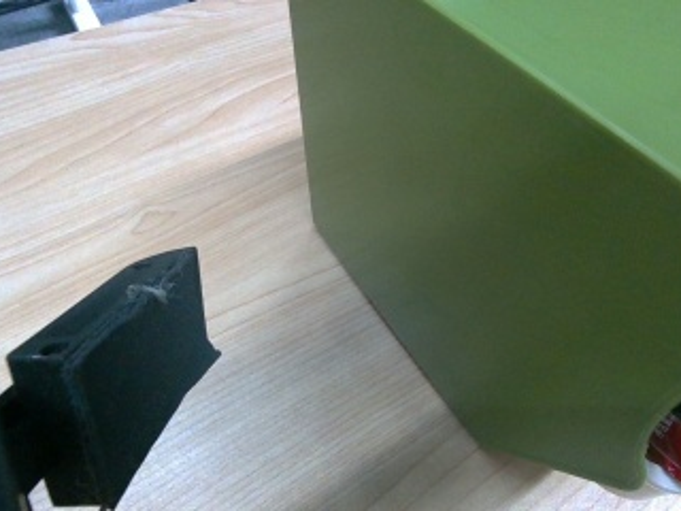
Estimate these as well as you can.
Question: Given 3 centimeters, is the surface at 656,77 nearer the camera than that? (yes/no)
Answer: no

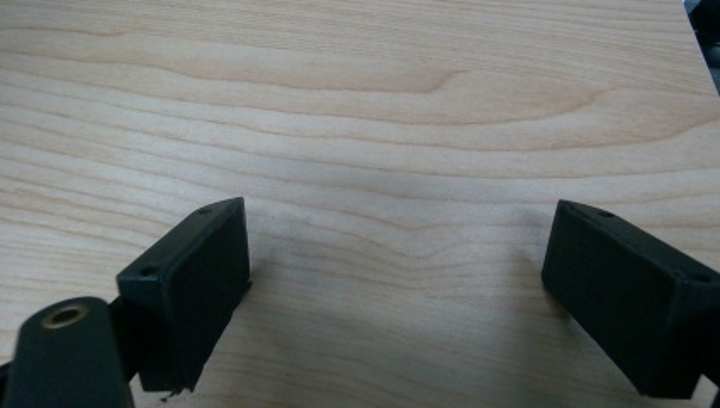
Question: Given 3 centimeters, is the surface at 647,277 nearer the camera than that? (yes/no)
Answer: no

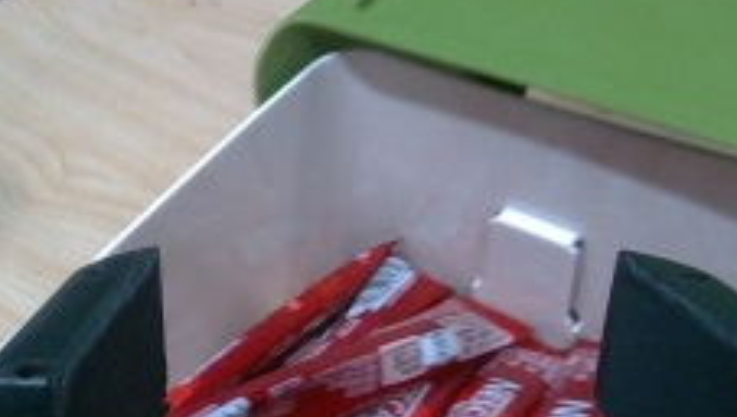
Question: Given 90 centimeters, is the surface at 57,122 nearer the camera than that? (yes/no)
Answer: yes

